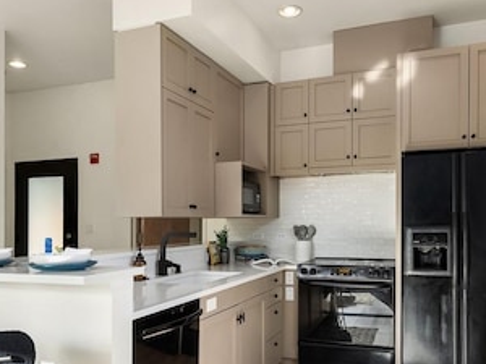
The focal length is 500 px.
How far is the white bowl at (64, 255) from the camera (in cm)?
189.0
